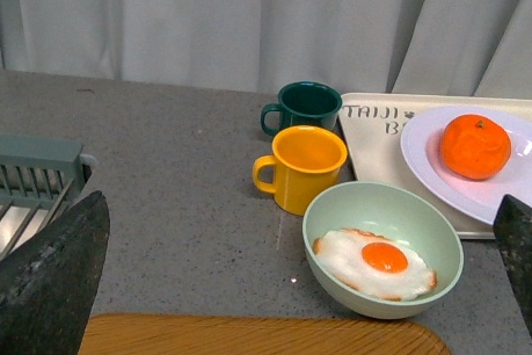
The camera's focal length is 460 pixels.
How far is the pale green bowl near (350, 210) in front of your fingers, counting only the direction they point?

Still 26.7 cm.

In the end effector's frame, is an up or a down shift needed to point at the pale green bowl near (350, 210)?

Go down.

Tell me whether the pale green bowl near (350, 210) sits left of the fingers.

No.

